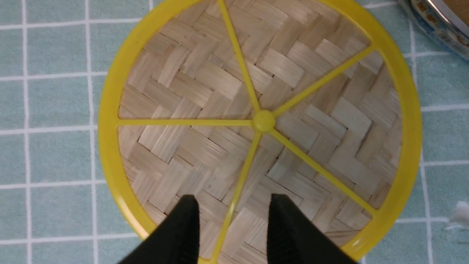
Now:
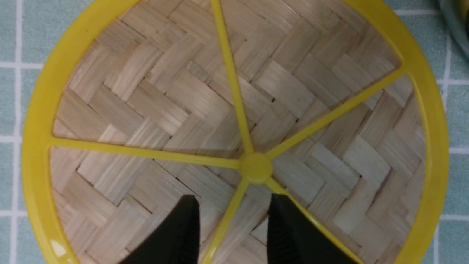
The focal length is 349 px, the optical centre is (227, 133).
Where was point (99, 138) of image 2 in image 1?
[151, 116]
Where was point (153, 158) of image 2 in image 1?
[190, 125]
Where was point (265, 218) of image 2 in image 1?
[275, 163]
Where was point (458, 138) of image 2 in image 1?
[430, 97]
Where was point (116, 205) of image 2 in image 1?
[167, 163]
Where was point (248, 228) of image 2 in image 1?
[263, 171]
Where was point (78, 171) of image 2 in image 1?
[138, 141]
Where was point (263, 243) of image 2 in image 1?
[276, 182]
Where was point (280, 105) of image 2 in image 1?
[278, 79]
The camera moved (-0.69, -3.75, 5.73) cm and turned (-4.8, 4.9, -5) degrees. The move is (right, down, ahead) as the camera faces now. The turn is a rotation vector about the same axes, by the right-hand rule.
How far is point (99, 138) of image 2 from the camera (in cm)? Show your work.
In image 1: (151, 116)
Lens distortion: small
Without the rotation = (151, 116) rotated by (4.8, -4.9, 5) degrees = (121, 78)
Shift in y = 78 − 138 = -60 px
Pixels from centre = 78 − 133 = -55 px
Depth = (focal length × move down − pixels from centre × move ahead) ÷ shift = (349 × (-3.75) − (-55) × 5.73) ÷ (-60) = (-1308.75 − (-315.15)) ÷ (-60) = -993.6 ÷ (-60) = 16.6 cm
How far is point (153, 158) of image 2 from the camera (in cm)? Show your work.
In image 1: (190, 125)
Lens distortion: small
Without the rotation = (190, 125) rotated by (4.8, -4.9, 5) degrees = (161, 91)
Shift in y = 91 − 158 = -67 px
Pixels from centre = 91 − 133 = -42 px
Depth = (focal length × move down − pixels from centre × move ahead) ÷ shift = (349 × (-3.75) − (-42) × 5.73) ÷ (-67) = (-1308.75 − (-240.66)) ÷ (-67) = -1068.09 ÷ (-67) = 15.9 cm
